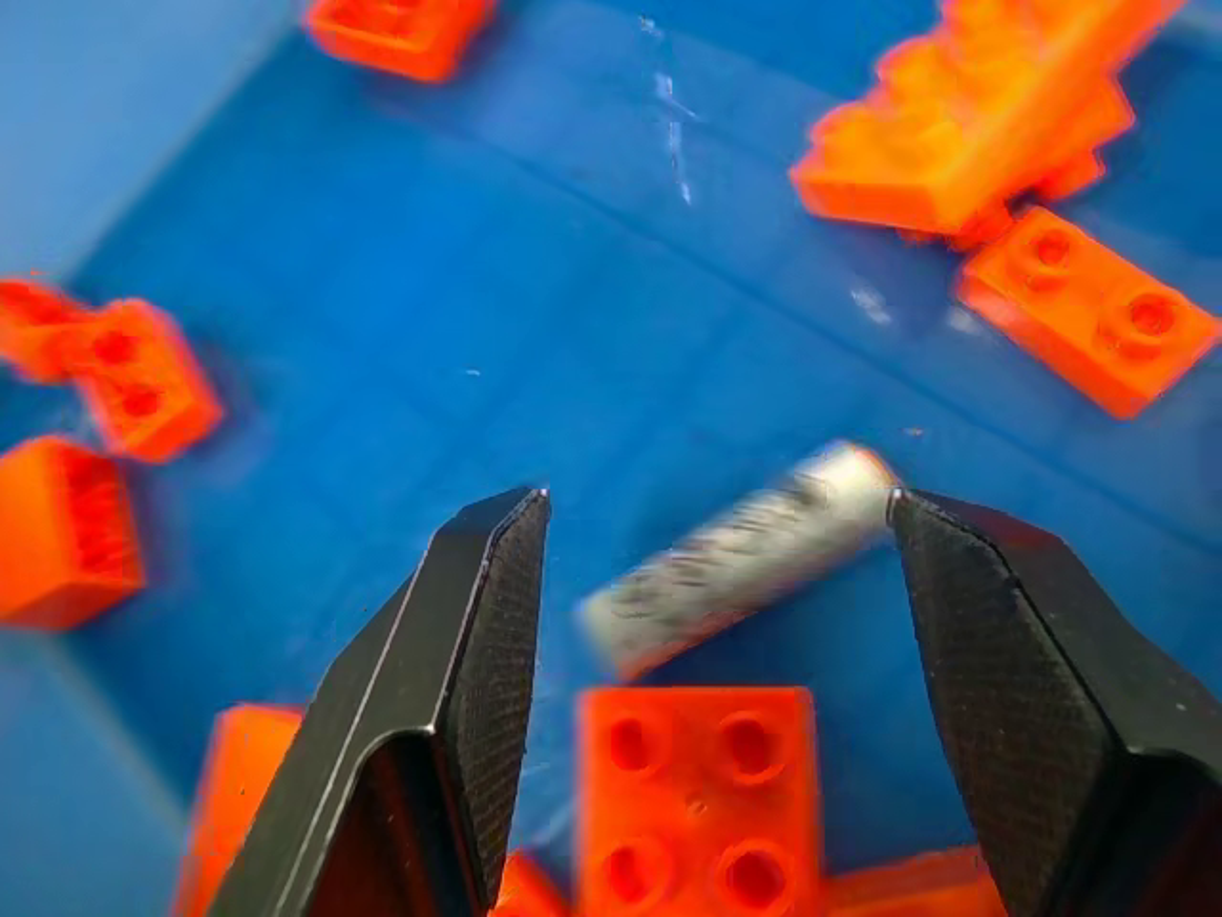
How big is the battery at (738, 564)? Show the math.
Actual size ≈ 5.3 cm
Edges: (598, 654), (889, 469)
Size in the image = √((889 - 598)² + (654 - 469)²) = 345 px
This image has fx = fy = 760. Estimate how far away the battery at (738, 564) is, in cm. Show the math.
Depth = focal length · actual size / size in the image = 760 · 5.3 / 345 = 11.7 cm
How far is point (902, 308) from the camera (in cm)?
13.6
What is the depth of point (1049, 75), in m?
0.116
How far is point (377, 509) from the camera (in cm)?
14.4
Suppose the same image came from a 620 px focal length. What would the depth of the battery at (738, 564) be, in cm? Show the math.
Depth = focal length · actual size / size in the image = 620 · 5.3 / 345 = 9.5 cm
